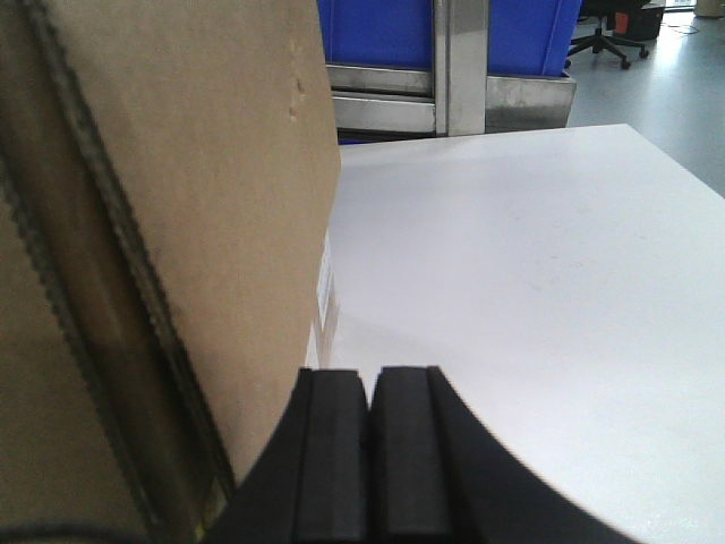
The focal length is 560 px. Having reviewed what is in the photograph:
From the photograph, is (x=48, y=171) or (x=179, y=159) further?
(x=179, y=159)

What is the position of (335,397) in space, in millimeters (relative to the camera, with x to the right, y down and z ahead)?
(-5, 25, 99)

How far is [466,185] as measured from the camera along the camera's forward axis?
587mm

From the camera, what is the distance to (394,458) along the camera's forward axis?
8.3 cm

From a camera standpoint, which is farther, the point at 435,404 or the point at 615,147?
the point at 615,147

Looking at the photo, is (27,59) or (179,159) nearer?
(27,59)

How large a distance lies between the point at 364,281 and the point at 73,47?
37.3cm

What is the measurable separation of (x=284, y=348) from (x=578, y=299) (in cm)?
28.8

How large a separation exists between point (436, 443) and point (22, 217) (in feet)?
0.232

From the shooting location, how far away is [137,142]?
0.320 feet

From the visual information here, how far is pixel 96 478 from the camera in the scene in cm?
11.0

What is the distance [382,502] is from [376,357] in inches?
11.83

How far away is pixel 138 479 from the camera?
111 millimetres

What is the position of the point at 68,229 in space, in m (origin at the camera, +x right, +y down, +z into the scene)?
(-0.046, -0.004, 0.089)

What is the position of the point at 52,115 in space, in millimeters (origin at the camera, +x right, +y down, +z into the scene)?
(-45, -20, 82)

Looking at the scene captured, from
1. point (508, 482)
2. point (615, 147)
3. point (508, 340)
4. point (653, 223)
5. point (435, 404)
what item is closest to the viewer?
point (508, 482)

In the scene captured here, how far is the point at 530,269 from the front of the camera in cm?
44.7

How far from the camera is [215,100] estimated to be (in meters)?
0.135

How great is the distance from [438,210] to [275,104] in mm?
368

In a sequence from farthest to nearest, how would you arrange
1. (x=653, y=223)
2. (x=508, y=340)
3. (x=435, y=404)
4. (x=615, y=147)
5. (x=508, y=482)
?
(x=615, y=147), (x=653, y=223), (x=508, y=340), (x=435, y=404), (x=508, y=482)

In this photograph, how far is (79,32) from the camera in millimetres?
83

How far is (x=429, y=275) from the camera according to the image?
448 millimetres

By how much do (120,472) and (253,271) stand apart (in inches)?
2.39
